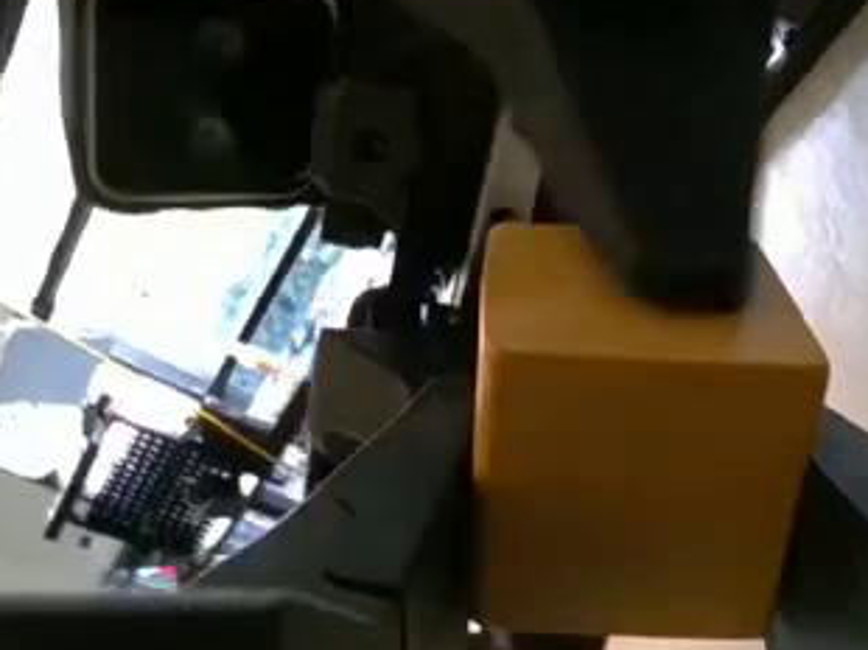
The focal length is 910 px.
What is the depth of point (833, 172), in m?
0.470
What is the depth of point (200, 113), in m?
0.166
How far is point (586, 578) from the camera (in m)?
0.082
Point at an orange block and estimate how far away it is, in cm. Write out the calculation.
Pixel: (785, 491)
Endpoints: (473, 425), (814, 445)
Size in pixels = √((814 − 473)² + (445 − 425)²) = 342 px
Actual size ≈ 3.0 cm
Distance = focal length × actual size / size in pixels = 910 × 3.0 / 342 = 8.0 cm
